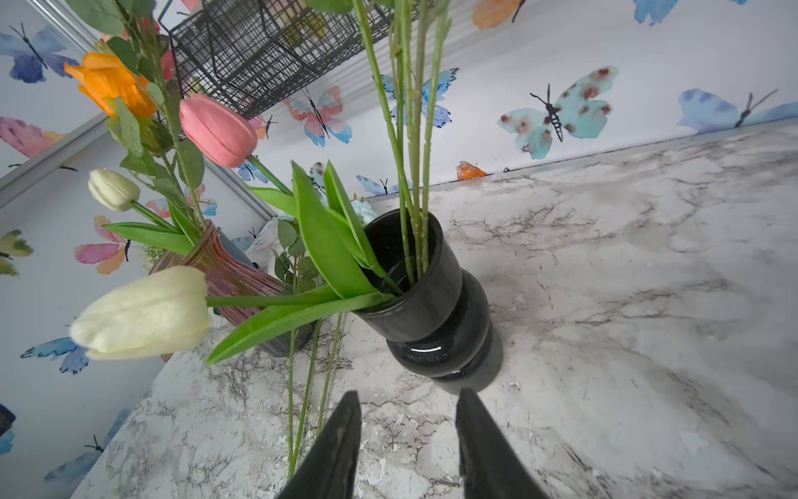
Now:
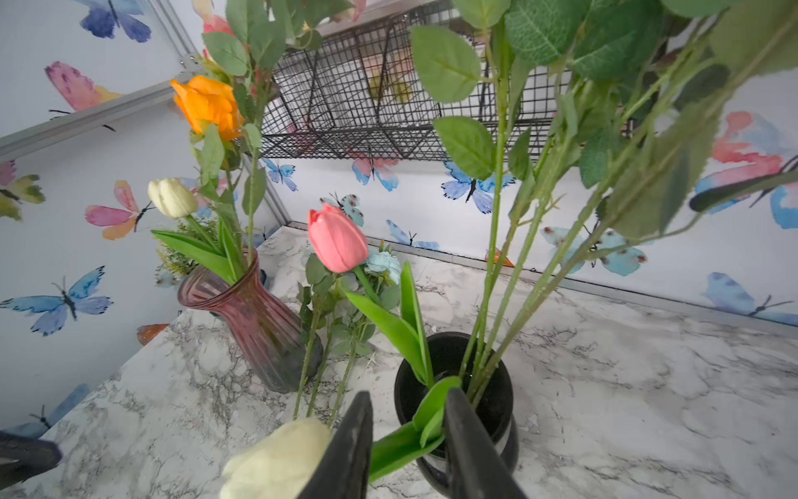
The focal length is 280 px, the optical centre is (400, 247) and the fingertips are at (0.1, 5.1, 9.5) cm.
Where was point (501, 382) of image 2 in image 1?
[436, 236]
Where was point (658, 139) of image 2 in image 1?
out of view
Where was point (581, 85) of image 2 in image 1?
out of view
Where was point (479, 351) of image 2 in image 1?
[413, 217]
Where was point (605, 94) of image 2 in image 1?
out of view
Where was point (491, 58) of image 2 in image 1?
out of view
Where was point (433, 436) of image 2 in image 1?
[353, 289]
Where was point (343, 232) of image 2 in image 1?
[213, 114]
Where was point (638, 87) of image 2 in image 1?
out of view
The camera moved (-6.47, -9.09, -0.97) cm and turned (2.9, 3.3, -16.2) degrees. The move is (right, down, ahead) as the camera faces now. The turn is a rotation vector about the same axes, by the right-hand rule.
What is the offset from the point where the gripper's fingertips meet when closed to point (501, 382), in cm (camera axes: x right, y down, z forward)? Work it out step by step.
Same point in image 1: (436, 236)
Lens distortion: small
Without the rotation = (436, 236) rotated by (-2.9, -3.3, 16.2) degrees = (420, 258)
Shift in y = 258 - 382 = -124 px
Pixels from centre = 258 - 247 = 11 px
Depth = (focal length × move down - pixels from centre × move ahead) / shift = (280 × (-9.09) - 11 × (-0.97)) / (-124) = (-2545.2 - (-10.67)) / (-124) = -2534.53 / (-124) = 20.4 cm
Right of the camera ≈ 7.4 cm
Down from the camera ≈ 9.2 cm
From the fingertips = (right, down, depth) - fingertips = (7.4, 9.2, 20.4) - (0.1, 5.1, 9.5) = (7.3, 4.1, 10.9) cm
If I closed now, would that point be between the fingertips? no
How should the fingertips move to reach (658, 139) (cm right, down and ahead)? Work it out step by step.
Same point in image 1: out of view, so can't triangulate
Estimated depth ≈ 11.8 cm
Right of the camera ≈ 10.9 cm
Down from the camera ≈ -4.3 cm
From the fingertips = (right, down, depth) - fingertips = (10.9, -4.3, 11.8) - (0.1, 5.1, 9.5) = (10.8, -9.4, 2.3) cm
If I closed now, would that point be between the fingertips? no
